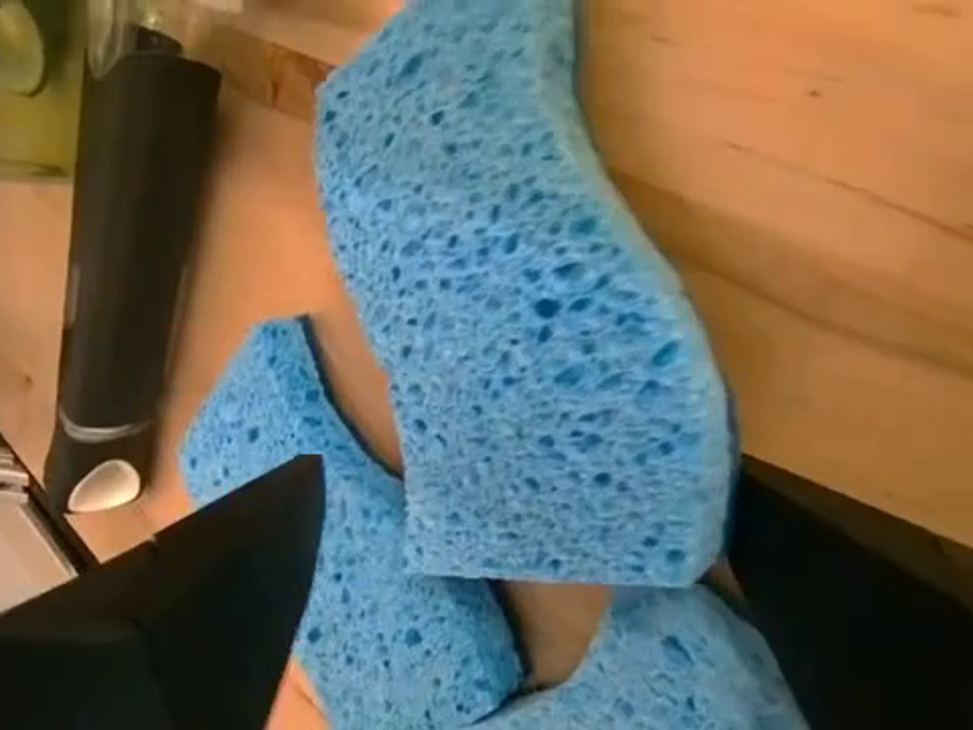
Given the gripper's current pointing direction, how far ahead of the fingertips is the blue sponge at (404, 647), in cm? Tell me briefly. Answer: 2.0 cm from the fingertips.
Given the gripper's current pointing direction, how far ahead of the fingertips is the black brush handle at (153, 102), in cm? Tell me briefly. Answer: 8.4 cm from the fingertips.
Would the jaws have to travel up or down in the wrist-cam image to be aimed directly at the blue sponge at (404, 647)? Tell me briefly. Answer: Needs to go down.
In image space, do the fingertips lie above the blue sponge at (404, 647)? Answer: Yes.
